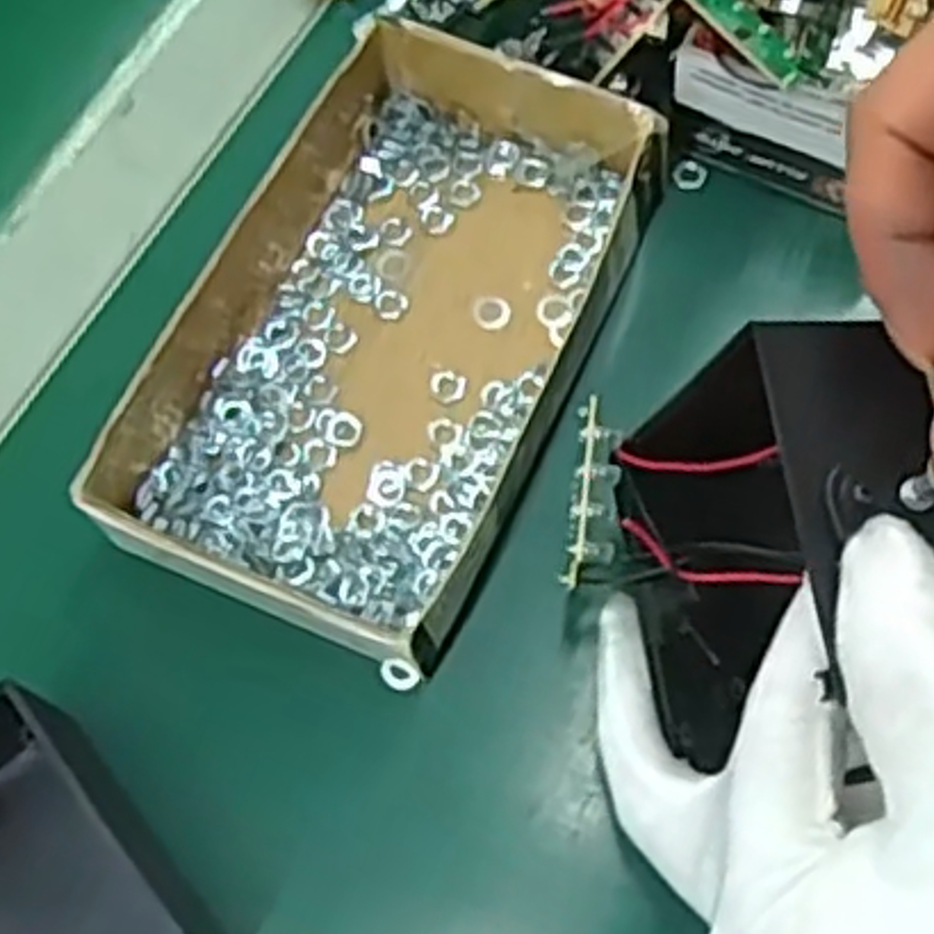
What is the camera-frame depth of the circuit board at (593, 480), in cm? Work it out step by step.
Edge pixels: (596, 395), (573, 592)
Actual size across the line of sight ≈ 5.1 cm
Size in the image = sqrt((596 - 573)^2 + (592 - 395)^2) = 198 px
Focal length ≈ 1280 px
Distance from the camera = focal length * actual size / size in the image = 1280 * 5.1 / 198 = 33.0 cm
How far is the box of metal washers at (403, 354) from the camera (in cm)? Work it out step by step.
Edge pixels: (524, 62), (244, 605)
Actual size across the line of sight ≈ 17.8 cm
Size in the image = sqrt((524 - 244)^2 + (605 - 62)^2) = 611 px
Distance from the camera = focal length * actual size / size in the image = 1280 * 17.8 / 611 = 37.3 cm
